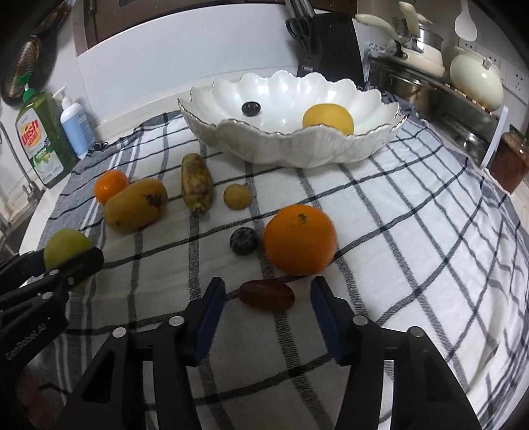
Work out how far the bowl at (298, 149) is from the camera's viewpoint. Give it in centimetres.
Around 14.8 centimetres
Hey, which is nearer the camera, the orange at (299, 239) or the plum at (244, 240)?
The orange
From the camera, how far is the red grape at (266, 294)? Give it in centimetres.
Around 11.4 centimetres
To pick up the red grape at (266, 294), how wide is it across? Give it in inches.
Around 0.8 inches
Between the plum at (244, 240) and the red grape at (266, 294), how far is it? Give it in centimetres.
Around 4.3 centimetres
